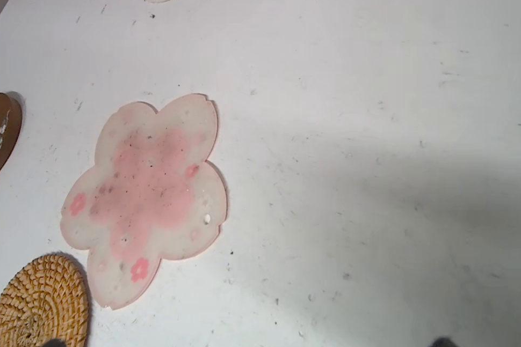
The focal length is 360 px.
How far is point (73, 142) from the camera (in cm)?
33.6
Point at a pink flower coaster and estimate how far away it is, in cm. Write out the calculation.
Location: (144, 207)
Opposite edges: (130, 103), (151, 279)
Apparent size = sqrt((151 - 130)**2 + (279 - 103)**2) = 177 px
Actual size ~ 14.3 cm
Distance = focal length * actual size / apparent size = 360 * 14.3 / 177 = 29.1 cm
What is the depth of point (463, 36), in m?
0.212
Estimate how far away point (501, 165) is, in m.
0.179
